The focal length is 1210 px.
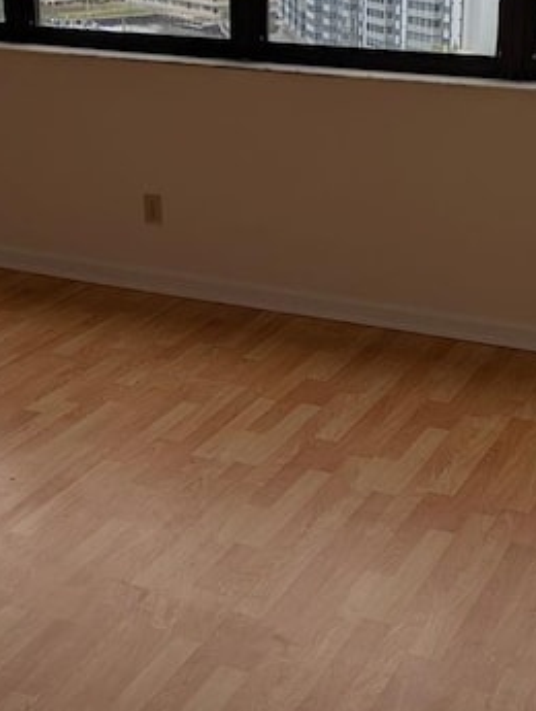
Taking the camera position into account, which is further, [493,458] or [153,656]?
[493,458]

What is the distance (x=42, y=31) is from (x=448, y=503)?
2580 mm

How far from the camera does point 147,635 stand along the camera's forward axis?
2553 mm

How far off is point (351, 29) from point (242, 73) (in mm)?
412

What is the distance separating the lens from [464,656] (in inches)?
98.0

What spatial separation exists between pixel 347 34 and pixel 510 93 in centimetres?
64

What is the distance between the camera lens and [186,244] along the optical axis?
4478 millimetres

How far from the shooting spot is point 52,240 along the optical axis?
4.73 metres

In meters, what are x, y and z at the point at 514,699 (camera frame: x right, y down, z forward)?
(0.47, 0.66, 2.36)

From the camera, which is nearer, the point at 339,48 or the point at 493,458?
the point at 493,458

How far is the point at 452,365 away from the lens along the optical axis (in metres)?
3.89

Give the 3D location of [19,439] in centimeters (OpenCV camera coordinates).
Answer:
(-69, 23, 341)

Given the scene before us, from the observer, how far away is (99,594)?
270 centimetres

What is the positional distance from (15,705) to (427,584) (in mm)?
925

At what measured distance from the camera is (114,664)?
2464mm

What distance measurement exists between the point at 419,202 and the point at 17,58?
5.45 feet

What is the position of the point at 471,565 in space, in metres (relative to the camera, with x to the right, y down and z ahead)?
(0.47, 0.48, 2.80)

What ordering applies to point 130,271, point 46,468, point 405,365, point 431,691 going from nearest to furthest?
point 431,691 → point 46,468 → point 405,365 → point 130,271

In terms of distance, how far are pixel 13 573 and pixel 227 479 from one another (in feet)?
2.12

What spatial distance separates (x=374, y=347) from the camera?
4.04 metres

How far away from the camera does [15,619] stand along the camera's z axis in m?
2.61

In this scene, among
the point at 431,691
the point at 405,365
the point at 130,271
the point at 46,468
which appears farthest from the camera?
the point at 130,271

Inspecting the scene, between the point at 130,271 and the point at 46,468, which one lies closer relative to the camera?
the point at 46,468
